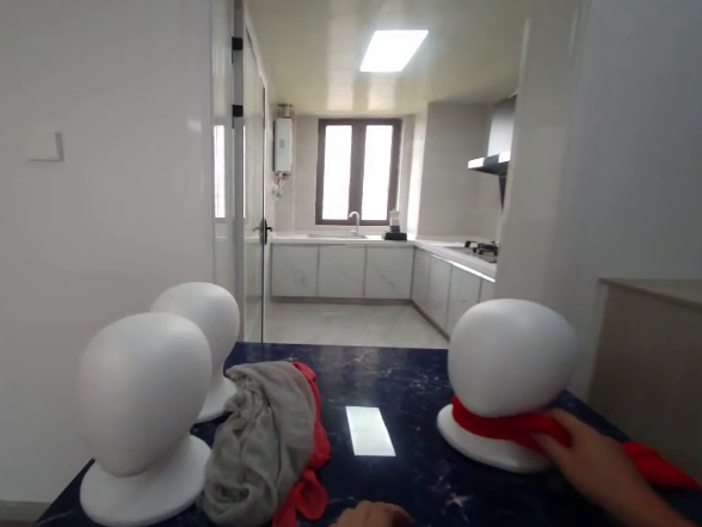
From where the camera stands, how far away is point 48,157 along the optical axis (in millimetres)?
789

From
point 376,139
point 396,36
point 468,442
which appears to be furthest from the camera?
point 376,139

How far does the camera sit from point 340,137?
4.00 metres

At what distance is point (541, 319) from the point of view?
0.62 meters

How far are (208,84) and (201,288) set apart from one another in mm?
608

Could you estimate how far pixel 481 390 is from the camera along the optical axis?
0.59m

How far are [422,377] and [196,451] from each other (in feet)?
1.64

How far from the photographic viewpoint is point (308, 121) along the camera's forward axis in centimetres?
370.8

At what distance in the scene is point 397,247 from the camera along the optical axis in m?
4.00

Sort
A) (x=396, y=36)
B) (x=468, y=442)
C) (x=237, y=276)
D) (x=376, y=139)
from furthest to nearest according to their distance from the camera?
(x=376, y=139), (x=396, y=36), (x=237, y=276), (x=468, y=442)

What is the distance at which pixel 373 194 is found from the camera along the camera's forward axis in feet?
13.93

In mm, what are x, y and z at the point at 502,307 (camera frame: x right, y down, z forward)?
(223, 84, 626)

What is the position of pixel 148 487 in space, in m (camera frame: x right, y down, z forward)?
(-0.246, 0.356, 0.447)

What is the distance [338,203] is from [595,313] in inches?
135.88

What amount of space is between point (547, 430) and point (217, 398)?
50.3 cm

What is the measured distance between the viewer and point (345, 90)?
3.40 m

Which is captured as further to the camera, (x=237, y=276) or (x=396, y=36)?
(x=396, y=36)

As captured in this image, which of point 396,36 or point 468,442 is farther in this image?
point 396,36

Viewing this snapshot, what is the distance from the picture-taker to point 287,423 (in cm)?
58.5

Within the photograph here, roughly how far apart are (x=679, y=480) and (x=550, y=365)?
26.9 cm

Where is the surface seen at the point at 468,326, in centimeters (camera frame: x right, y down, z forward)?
(17.0, 12.2, 61.3)

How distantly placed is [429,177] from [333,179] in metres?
1.05

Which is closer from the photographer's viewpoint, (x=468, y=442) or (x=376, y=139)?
(x=468, y=442)
